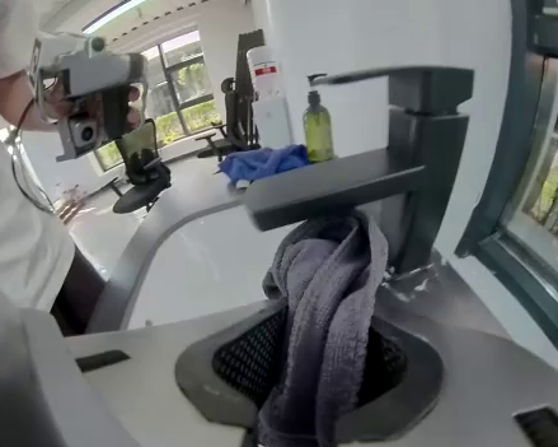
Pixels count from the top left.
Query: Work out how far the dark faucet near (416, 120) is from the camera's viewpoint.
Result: 8.1 centimeters or so.
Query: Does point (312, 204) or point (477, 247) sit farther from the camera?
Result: Probably point (477, 247).
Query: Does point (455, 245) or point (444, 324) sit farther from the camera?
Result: That's point (455, 245).
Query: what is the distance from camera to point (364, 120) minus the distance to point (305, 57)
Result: -27.6 centimeters, approximately.
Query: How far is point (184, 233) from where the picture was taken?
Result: I'd say 34.6 centimeters.
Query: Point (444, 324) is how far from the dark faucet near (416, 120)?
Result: Roughly 16.4 centimeters.
